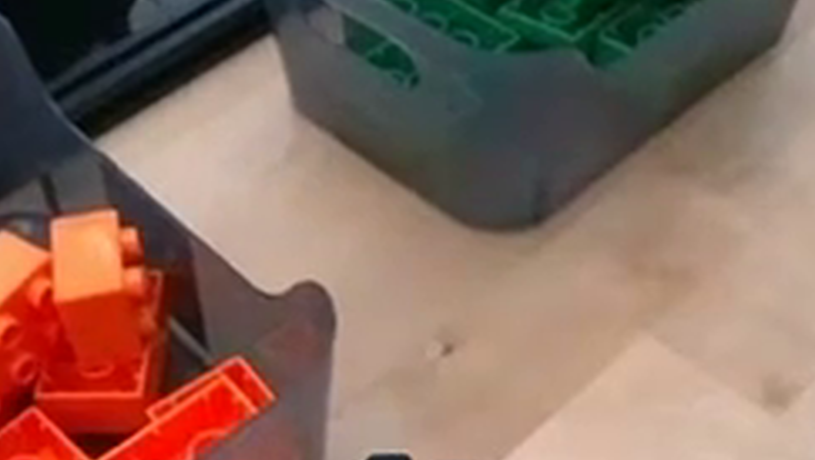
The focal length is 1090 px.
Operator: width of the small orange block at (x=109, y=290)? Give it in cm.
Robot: 2.5 cm
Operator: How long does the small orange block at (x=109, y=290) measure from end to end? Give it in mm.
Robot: 42 mm
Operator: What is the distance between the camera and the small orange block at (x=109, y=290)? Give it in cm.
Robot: 29.7 cm
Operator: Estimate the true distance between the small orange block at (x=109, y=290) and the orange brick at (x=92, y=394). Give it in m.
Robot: 0.036 m
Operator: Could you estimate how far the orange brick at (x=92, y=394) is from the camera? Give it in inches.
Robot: 12.4 in
